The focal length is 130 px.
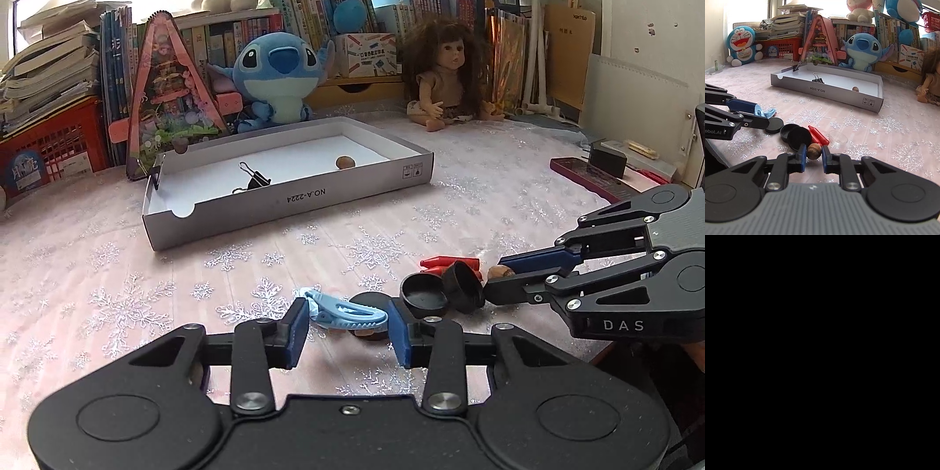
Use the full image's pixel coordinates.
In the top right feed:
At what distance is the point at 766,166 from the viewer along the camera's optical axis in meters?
0.080

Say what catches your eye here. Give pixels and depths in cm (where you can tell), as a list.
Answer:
- black binder clip (818, 78)
- doll (938, 79)
- brown wooden ball (813, 151): 13.9 cm
- black disc (775, 124): 20.7 cm
- blue plush (863, 52): 43.9 cm
- brown nut (855, 89)

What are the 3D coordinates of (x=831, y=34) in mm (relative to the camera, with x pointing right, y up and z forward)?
(42, 347, 486)

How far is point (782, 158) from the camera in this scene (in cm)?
8.7

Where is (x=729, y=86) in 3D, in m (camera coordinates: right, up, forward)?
(-0.297, 0.099, 0.352)

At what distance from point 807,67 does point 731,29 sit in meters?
0.601

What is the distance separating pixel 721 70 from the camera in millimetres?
523

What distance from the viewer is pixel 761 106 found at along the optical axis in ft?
0.889

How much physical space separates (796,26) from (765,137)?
24.00 inches

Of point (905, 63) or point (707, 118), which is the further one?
point (905, 63)

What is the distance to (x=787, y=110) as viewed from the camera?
0.261 m

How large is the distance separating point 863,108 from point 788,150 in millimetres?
192

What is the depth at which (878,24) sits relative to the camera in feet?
1.554

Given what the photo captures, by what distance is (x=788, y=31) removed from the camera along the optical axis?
1.909 feet

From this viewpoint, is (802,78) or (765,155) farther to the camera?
(802,78)

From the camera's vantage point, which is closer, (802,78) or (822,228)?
(822,228)

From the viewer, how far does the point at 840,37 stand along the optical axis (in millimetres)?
569

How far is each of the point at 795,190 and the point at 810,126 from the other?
160 mm
